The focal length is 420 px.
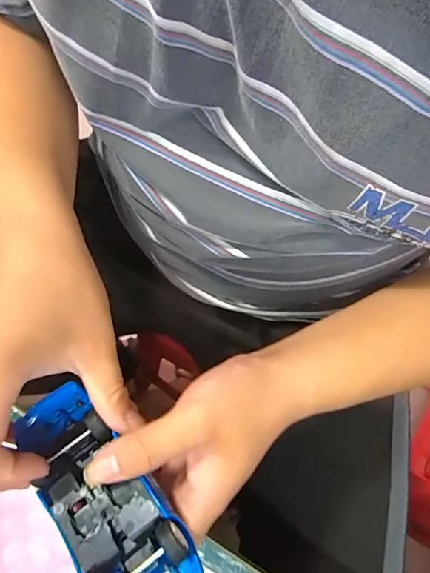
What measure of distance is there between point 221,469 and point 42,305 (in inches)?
5.03

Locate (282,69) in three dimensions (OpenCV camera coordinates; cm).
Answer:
(3.3, -10.5, 21.3)

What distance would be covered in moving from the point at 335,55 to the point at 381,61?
0.02 m

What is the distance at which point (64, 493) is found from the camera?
22.1 cm

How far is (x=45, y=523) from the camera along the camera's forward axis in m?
0.27

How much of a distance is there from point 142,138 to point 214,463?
22.5 cm

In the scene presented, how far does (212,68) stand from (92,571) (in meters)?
0.27

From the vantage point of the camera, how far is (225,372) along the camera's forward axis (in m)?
0.24

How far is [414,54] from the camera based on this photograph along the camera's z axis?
177 millimetres

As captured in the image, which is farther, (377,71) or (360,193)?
(360,193)

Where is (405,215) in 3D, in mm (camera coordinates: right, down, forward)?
(107, -39, 241)

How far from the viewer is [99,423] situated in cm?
23.2

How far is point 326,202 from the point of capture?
0.847ft

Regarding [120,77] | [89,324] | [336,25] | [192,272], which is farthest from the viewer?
[192,272]

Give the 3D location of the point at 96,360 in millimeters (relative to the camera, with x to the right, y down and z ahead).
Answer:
(-64, 40, 227)

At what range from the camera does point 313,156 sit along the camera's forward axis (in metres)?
0.24

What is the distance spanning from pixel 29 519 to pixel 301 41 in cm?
32.0

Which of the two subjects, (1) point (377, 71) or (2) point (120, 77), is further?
(2) point (120, 77)

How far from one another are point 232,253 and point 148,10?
161 mm

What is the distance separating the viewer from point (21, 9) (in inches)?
11.91

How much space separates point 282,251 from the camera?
1.012 feet

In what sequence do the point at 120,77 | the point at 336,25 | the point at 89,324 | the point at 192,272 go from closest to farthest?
the point at 336,25 → the point at 89,324 → the point at 120,77 → the point at 192,272

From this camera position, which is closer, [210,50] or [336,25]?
[336,25]
